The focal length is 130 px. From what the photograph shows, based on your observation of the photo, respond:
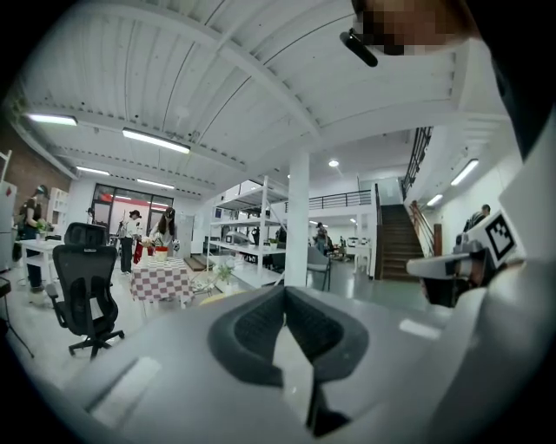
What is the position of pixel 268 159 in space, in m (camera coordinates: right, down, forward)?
(-0.257, -1.234, 2.482)

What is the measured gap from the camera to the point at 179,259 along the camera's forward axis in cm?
165.4

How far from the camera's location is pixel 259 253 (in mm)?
1543

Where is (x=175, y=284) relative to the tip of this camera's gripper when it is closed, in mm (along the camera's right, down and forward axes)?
(-1222, 682, 1066)

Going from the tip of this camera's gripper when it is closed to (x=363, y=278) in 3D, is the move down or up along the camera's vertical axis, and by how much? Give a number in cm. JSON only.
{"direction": "down", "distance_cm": 132.0}

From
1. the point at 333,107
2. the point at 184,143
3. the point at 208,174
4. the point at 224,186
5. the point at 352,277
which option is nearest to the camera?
the point at 333,107

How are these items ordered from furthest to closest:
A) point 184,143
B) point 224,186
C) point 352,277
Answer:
point 224,186 > point 352,277 > point 184,143

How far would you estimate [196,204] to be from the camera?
4.888 m

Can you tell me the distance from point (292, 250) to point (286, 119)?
192.0cm

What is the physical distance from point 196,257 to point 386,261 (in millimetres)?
6417

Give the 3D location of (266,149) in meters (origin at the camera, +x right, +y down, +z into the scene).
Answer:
(-0.288, -1.427, 2.403)

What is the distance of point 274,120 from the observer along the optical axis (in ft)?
5.447

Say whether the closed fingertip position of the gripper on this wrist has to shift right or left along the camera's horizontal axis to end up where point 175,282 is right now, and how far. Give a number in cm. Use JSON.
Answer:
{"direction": "left", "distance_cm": 121.1}

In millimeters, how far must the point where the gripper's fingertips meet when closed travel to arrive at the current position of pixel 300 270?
1795

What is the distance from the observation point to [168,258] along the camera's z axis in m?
1.559

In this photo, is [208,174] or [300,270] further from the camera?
[208,174]

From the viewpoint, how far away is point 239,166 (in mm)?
2847

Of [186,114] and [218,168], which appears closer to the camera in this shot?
[186,114]

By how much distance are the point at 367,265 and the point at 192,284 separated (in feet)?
12.603

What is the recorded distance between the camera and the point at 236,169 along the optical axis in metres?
2.802

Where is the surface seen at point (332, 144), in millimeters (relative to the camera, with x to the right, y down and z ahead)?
(769, -1153, 1722)

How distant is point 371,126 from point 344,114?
0.404 m

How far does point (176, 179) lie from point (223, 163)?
2108 millimetres

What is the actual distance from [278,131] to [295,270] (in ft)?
7.156

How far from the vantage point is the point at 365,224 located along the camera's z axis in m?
6.043

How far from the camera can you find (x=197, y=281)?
1652mm

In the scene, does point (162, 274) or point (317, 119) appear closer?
point (162, 274)
